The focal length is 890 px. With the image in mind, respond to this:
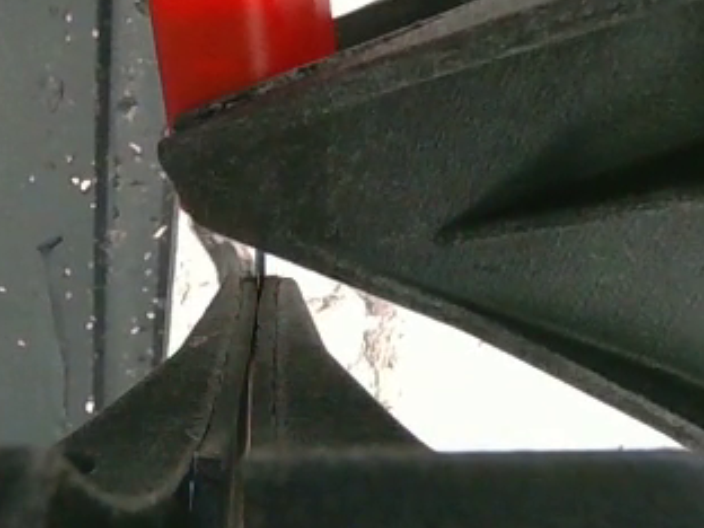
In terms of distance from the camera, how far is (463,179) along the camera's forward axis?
103 mm

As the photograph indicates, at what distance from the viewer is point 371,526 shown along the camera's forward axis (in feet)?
0.108

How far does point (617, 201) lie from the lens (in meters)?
0.095

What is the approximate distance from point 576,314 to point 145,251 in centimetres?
20.9

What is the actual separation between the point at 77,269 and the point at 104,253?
1.0cm

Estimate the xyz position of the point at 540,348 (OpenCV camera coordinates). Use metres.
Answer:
(0.022, 0.010, 0.108)

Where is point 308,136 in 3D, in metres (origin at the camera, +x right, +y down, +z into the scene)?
(-0.005, -0.015, 0.104)

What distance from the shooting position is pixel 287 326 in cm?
11.6

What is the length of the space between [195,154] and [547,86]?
43mm

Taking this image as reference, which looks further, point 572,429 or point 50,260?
point 572,429

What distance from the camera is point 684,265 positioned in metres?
0.102

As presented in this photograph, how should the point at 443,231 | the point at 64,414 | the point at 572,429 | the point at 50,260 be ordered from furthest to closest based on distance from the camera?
the point at 572,429, the point at 64,414, the point at 50,260, the point at 443,231

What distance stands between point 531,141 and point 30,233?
21.7 cm

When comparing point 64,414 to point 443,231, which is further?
point 64,414

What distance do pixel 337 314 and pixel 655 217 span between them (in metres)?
0.229

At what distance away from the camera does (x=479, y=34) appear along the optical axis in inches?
3.50

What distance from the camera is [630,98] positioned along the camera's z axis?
9.4 centimetres

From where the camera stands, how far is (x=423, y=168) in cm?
10.3

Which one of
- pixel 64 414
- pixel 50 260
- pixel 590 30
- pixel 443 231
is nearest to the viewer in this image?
pixel 590 30

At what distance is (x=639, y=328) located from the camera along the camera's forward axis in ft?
0.353

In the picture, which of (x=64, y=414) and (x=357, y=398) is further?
(x=64, y=414)

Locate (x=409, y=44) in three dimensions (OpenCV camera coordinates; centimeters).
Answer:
(0.6, -2.4, 9.5)

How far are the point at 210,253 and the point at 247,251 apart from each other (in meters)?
0.012
